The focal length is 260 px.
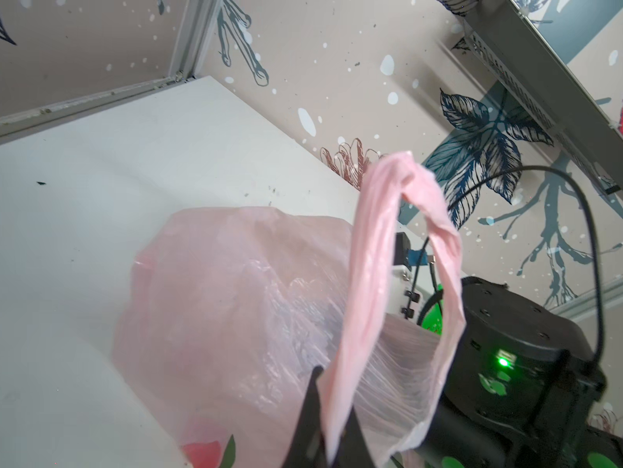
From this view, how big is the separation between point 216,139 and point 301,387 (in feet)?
1.27

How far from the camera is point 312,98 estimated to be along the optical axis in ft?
1.93

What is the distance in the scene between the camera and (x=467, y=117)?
561mm

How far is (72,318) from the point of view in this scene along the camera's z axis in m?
0.21

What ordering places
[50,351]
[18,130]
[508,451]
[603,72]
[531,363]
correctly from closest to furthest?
[531,363] → [508,451] → [50,351] → [18,130] → [603,72]

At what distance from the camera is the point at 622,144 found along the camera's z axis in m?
0.39

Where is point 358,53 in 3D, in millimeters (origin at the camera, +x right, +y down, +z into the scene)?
(97, -347, 528)

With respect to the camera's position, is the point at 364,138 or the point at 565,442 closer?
the point at 565,442

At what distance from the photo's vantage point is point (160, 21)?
463 mm

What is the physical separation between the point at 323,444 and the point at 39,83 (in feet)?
1.61

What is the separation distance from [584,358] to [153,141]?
0.47 m

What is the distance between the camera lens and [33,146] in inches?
10.84

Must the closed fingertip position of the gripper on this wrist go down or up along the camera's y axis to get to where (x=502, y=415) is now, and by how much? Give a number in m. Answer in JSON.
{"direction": "down", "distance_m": 0.047}

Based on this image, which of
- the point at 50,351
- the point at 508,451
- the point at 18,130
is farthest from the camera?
the point at 18,130

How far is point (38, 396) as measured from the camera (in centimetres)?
18.1

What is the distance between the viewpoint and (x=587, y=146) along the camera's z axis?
15.89 inches

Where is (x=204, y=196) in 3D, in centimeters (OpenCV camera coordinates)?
(-14.5, -4.8, 36.4)

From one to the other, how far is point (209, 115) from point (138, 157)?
0.617 feet

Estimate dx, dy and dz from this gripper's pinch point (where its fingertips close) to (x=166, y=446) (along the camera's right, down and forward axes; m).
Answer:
(-0.110, 0.095, 0.103)

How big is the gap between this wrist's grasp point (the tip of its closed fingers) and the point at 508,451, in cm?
14.2

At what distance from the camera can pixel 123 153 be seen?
0.33 metres

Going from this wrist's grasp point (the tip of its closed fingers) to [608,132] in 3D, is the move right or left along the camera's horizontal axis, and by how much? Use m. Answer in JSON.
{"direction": "right", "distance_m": 0.457}

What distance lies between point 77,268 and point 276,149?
39.6 cm

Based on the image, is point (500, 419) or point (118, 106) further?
point (118, 106)

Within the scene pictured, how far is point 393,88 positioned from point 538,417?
1.868 ft

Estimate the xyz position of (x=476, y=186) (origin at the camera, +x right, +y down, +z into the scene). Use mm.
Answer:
(411, -112, 631)

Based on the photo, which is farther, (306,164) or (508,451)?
(306,164)
